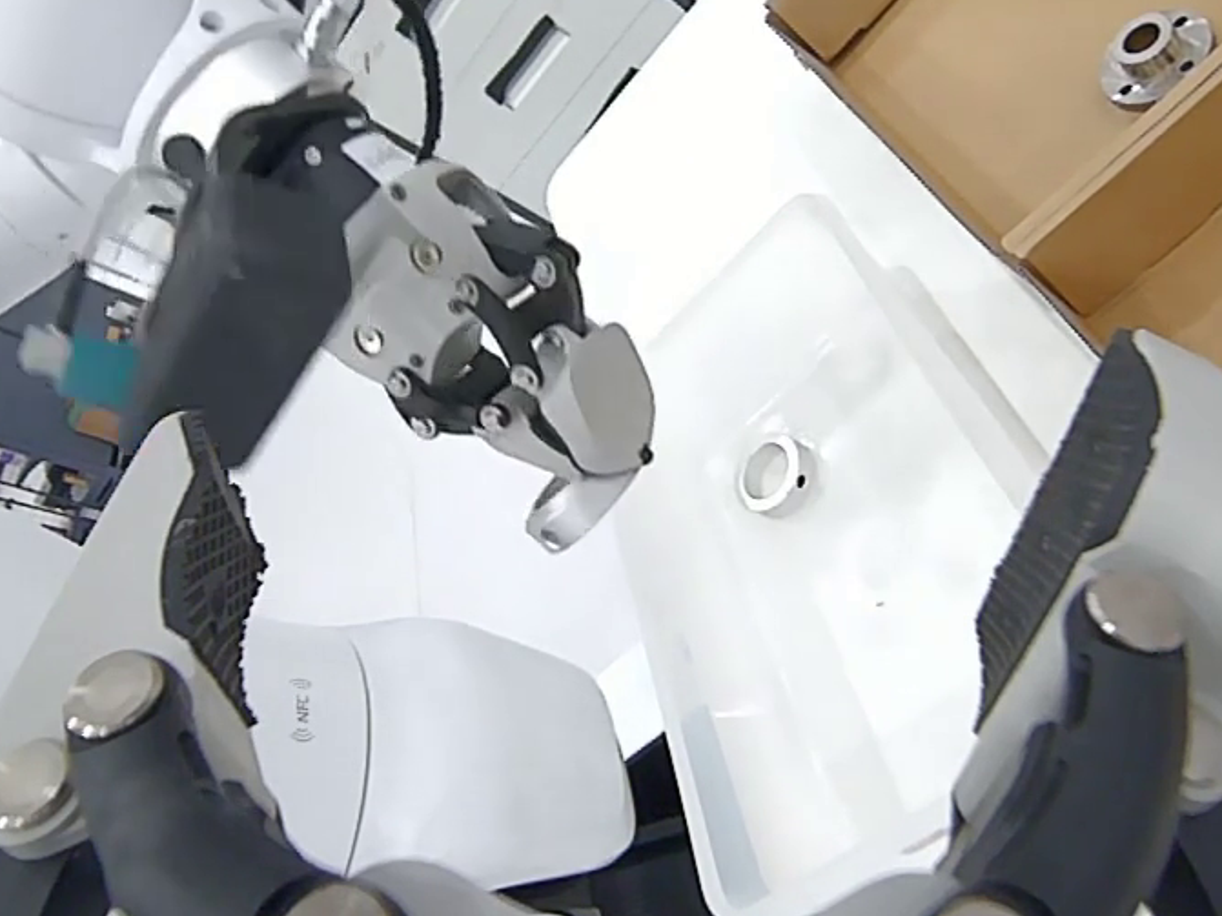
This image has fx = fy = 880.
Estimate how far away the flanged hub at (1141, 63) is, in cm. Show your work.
Real span ≈ 5.9 cm
Opposite edges: (1105, 96), (1194, 15)
Apparent span = √((1194 - 1105)² + (96 - 15)²) = 120 px
Distance from the camera = focal length × real span / apparent span = 880 × 5.9 / 120 = 43.3 cm
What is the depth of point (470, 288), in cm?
27.4
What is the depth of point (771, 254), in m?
0.477
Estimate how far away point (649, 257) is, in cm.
75.9
